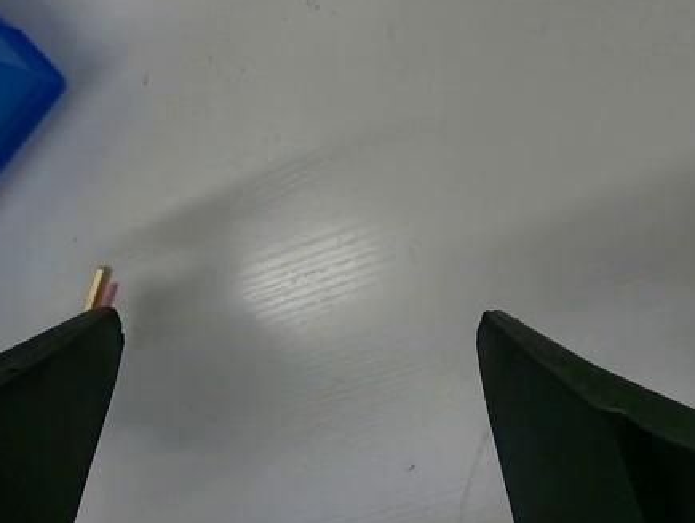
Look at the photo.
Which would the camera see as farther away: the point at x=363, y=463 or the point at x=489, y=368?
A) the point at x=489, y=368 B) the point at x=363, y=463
B)
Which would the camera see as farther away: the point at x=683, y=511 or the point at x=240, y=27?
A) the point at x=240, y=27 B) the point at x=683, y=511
A)
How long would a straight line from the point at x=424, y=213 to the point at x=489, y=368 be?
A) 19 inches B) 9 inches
B)
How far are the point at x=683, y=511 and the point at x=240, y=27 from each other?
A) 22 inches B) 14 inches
B)
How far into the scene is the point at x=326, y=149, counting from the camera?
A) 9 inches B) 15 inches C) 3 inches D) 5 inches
B)
